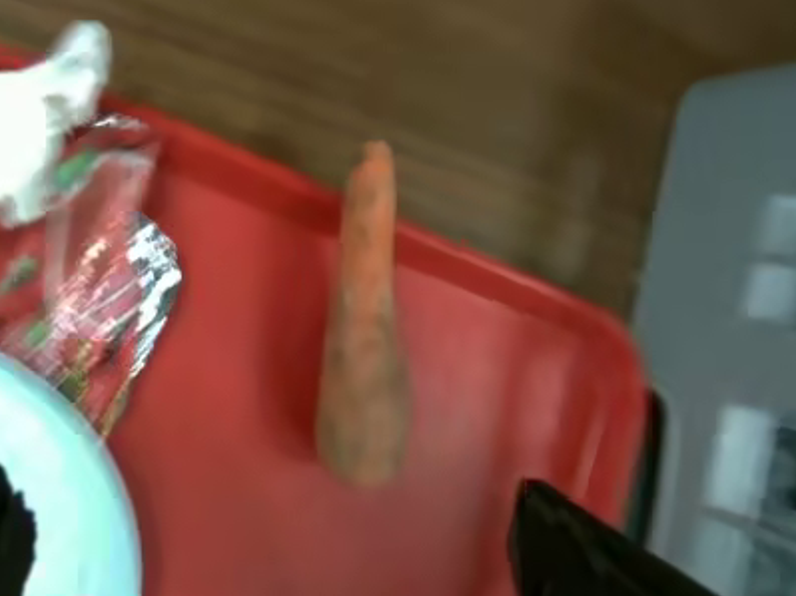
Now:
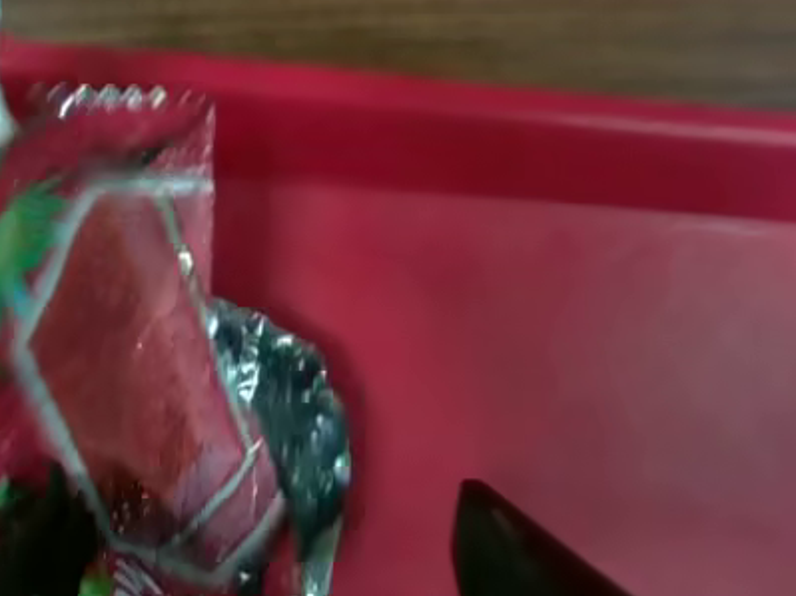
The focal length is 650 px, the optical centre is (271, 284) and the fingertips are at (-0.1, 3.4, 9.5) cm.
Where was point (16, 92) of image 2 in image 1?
[98, 109]
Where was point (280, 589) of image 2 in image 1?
[134, 345]
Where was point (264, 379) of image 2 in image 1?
[150, 249]
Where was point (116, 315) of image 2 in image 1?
[107, 204]
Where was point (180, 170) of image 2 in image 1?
[140, 156]
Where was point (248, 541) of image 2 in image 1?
[119, 319]
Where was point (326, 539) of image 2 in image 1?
[156, 325]
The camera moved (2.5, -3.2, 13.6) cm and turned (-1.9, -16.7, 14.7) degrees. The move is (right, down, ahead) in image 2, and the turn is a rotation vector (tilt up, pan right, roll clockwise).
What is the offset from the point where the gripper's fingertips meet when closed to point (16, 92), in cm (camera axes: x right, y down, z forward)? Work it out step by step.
In image 1: (98, 109)
Lens distortion: small
Corrected for the turn = (98, 109) rotated by (1.9, 16.7, -14.7) degrees = (249, 118)
Parallax in x = 249 - 16 = 233 px
Pixels from centre = 249 - 271 = -22 px
Depth = (focal length * move right - pixels from centre * move ahead) / parallax = (650 * 2.5 - (-22) * 13.6) / 233 = (1625 - (-299.2)) / 233 = 1924.2 / 233 = 8.3 cm
Right of the camera = (x - centre x) * depth / focal length = (16 - 271) * 8.3 / 650 = -3.3 cm
Down from the camera = (y - centre y) * depth / focal length = (92 - 284) * 8.3 / 650 = -2.5 cm
From the fingertips = (right, down, depth) - fingertips = (-3.3, -2.5, 8.3) - (-0.1, 3.4, 9.5) = (-3.2, -5.9, -1.2) cm
Is that point where the fingertips would close? no
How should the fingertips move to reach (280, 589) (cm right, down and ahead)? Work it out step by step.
In image 1: (134, 345)
Lens distortion: small
Corrected for the turn = (134, 345) rotated by (1.9, 16.7, -14.7) degrees = (340, 331)
Parallax in y = 331 - 589 = -258 px
Pixels from centre = 331 - 284 = 47 px
Depth = (focal length * move down - pixels from centre * move ahead) / parallax = (650 * (-3.2) - 47 * 13.6) / (-258) = (-2080 - 639.2) / (-258) = -2719.2 / (-258) = 10.5 cm
Right of the camera = (x - centre x) * depth / focal length = (280 - 271) * 10.5 / 650 = 0.1 cm
Down from the camera = (y - centre y) * depth / focal length = (589 - 284) * 10.5 / 650 = 4.9 cm
From the fingertips = (right, down, depth) - fingertips = (0.1, 4.9, 10.5) - (-0.1, 3.4, 9.5) = (0.2, 1.5, 1.0) cm
Is that point where the fingertips would close? no
